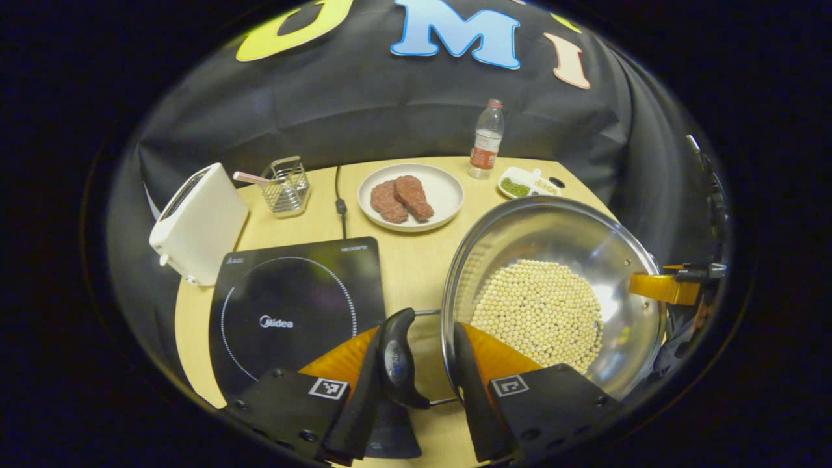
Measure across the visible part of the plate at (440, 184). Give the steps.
Physical span: about 20.9 cm
Opposite edges: (358, 197), (463, 197)
Apparent span = 463 - 358 = 105 px
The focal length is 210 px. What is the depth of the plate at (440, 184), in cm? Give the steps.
Depth = focal length * physical span / apparent span = 210 * 20.9 / 105 = 41.8 cm
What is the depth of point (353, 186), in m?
0.451
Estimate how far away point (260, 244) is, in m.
0.328
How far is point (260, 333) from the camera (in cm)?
17.6
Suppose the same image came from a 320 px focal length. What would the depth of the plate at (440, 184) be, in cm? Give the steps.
Depth = focal length * physical span / apparent span = 320 * 20.9 / 105 = 63.7 cm
